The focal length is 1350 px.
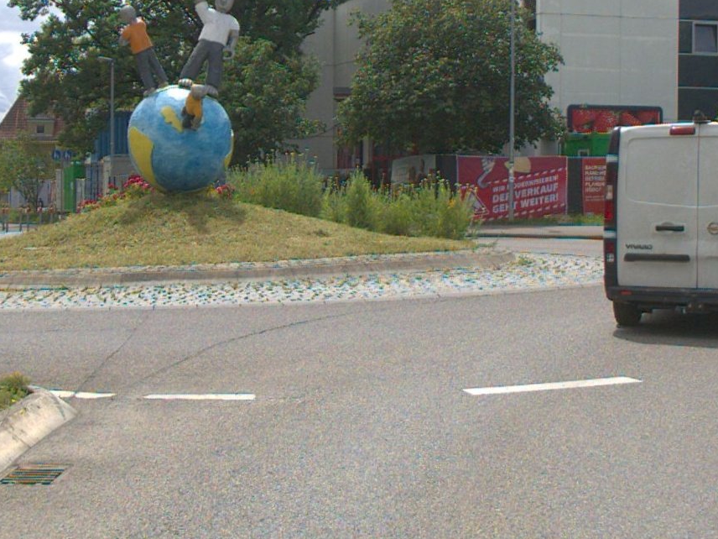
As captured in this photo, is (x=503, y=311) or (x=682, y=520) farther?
(x=503, y=311)

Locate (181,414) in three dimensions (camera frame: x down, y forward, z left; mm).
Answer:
(896, 8848, 1161)

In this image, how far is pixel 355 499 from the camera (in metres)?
6.62

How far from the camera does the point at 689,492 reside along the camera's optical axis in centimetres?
676

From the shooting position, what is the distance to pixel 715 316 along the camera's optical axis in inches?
567

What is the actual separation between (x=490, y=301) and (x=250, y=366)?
5320 mm

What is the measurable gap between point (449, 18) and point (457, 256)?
2152cm

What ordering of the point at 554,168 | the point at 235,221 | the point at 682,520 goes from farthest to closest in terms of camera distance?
the point at 554,168 > the point at 235,221 > the point at 682,520

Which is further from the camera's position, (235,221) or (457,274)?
(235,221)

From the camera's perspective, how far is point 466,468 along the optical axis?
7.31 meters

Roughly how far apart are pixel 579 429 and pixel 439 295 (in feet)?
26.3

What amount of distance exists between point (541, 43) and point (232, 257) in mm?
31784

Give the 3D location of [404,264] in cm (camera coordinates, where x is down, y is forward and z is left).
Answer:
(-7, 1923, -65)

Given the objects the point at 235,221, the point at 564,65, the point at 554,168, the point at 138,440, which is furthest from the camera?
the point at 564,65

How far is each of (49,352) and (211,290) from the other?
210 inches

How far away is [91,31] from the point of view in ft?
193

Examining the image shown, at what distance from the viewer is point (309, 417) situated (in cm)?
879

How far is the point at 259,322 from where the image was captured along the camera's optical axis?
13.8 meters

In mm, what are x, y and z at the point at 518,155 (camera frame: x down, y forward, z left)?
(-4020, 50558, -5931)

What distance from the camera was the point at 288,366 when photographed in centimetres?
1096

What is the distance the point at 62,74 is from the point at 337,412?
2128 inches

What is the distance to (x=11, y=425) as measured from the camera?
7.76 metres

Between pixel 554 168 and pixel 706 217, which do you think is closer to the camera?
pixel 706 217
